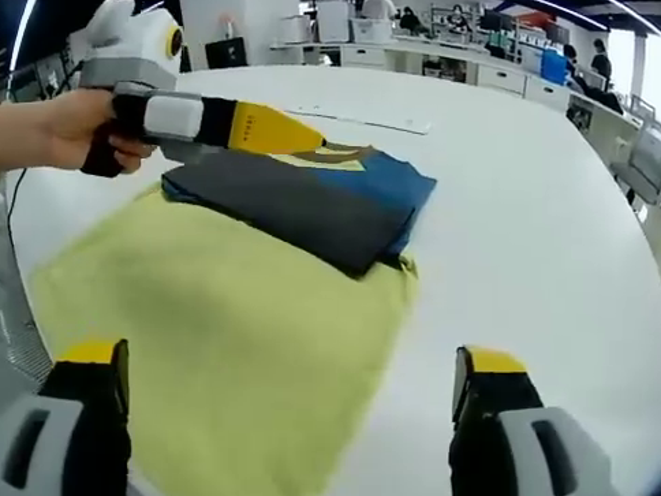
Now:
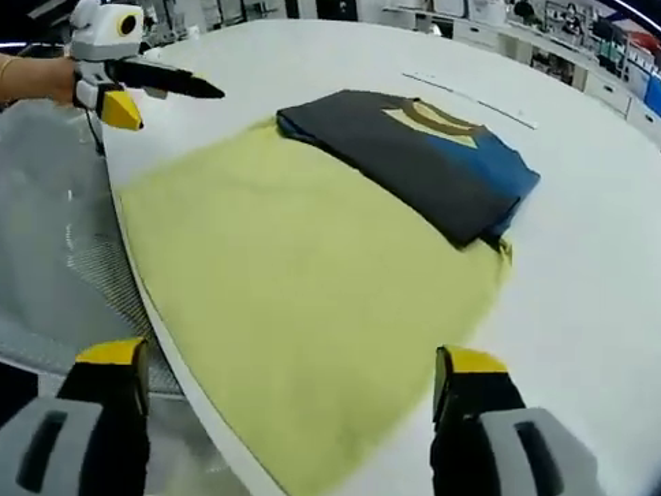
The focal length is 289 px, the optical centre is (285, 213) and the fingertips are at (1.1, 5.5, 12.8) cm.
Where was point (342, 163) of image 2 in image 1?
[226, 217]
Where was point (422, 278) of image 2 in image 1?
[321, 318]
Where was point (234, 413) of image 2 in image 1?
[172, 486]
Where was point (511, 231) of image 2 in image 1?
[411, 245]
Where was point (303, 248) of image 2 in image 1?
[198, 312]
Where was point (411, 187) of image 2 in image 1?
[297, 227]
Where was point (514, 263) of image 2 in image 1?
[419, 276]
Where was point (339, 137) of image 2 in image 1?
[221, 191]
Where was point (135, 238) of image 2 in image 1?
[48, 324]
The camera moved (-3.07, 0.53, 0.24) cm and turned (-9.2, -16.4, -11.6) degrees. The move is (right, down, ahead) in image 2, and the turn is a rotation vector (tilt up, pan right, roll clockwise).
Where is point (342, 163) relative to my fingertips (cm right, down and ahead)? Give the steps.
Same point in image 1: (226, 217)
Lens distortion: too large to triangulate
Depth ≈ 30.6 cm
Right of the camera ≈ 6.1 cm
Down from the camera ≈ -5.5 cm
Offset = (right, down, depth) - fingertips = (6.1, -5.5, 30.6) - (1.1, 5.5, 12.8) = (5.0, -11.0, 17.8) cm
If I closed now, would that point be between the fingertips? no
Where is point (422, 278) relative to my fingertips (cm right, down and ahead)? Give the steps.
Same point in image 1: (321, 318)
Lens distortion: too large to triangulate
Depth ≈ 19.4 cm
Right of the camera ≈ 10.2 cm
Down from the camera ≈ 4.8 cm
Offset = (right, down, depth) - fingertips = (10.2, 4.8, 19.4) - (1.1, 5.5, 12.8) = (9.1, -0.7, 6.6) cm
If I closed now, would that point be between the fingertips? no
